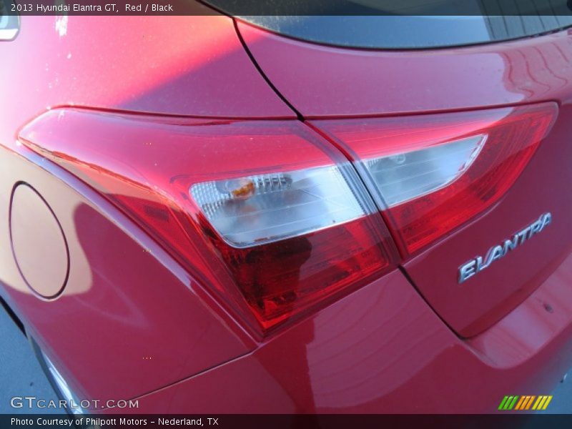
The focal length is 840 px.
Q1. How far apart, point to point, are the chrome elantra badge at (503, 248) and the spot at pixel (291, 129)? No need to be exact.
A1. 33 centimetres.

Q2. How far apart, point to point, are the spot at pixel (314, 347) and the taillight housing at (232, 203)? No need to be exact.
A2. 20 centimetres.

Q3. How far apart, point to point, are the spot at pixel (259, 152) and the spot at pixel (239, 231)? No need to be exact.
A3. 9 centimetres.

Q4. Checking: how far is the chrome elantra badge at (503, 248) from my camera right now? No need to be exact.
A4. 109 centimetres.

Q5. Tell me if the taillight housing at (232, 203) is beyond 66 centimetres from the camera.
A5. Yes.

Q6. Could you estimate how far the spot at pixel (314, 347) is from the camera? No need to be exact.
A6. 99 centimetres.

